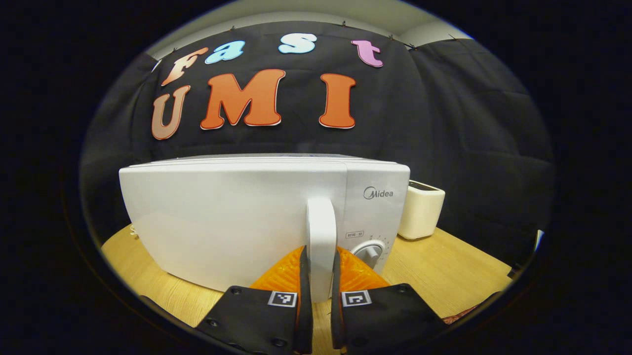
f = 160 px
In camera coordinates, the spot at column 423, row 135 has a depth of 65 cm.
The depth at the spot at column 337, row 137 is 62 cm.
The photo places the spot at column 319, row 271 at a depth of 12 cm.
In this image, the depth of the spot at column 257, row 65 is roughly 50 cm.
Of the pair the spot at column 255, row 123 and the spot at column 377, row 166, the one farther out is the spot at column 255, row 123.
